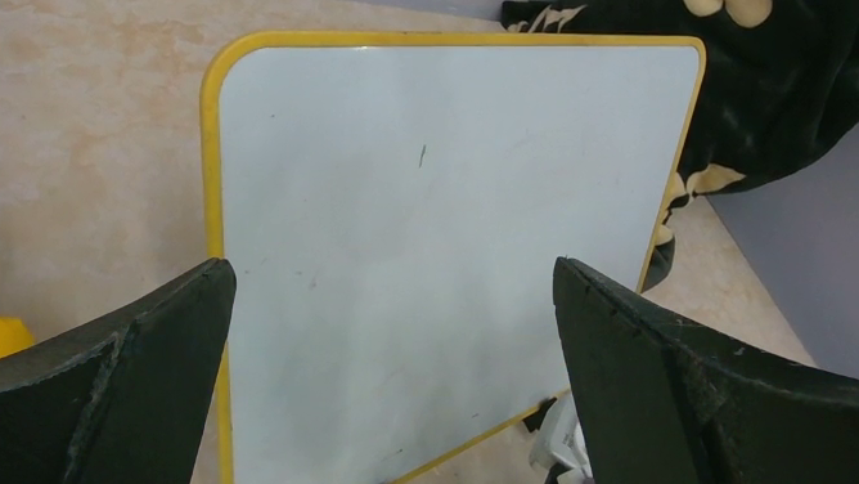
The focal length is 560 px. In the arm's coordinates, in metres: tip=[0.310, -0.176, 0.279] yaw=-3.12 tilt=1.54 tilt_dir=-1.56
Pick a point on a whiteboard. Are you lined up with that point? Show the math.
Whiteboard: at (428, 161)
Spot straight below the gripper: (262, 434)
Gap right in the image ≈ 0.042 m
Gap up in the image ≈ 0.103 m
Image right, in the arm's axes = (cos(yaw), sin(yaw)) = (cos(-3.12), sin(-3.12)) = (-1.000, -0.022)
Image up, in the arm's axes = (-sin(yaw), cos(yaw)) = (0.022, -1.000)
Move = gap right · image right + gap up · image up = 0.042 · (-1.000, -0.022) + 0.103 · (0.022, -1.000) = (-0.040, -0.104) m
Goal = tip + move = (0.310, -0.176) + (-0.040, -0.104) = (0.270, -0.280) m
Length of the move = √((-0.040)² + (-0.104)²) = 0.111 m
Lined up (within 0.02 m)? 0.111 ≥ 0.02, so no
